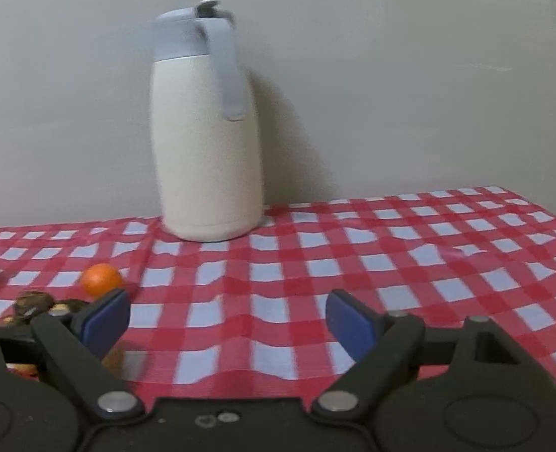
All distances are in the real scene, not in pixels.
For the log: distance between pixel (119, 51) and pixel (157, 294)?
14.0 inches.
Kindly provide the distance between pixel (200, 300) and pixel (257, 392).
5.1 inches.
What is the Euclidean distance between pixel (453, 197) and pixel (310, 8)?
13.7 inches.
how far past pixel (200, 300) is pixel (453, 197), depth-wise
8.3 inches.
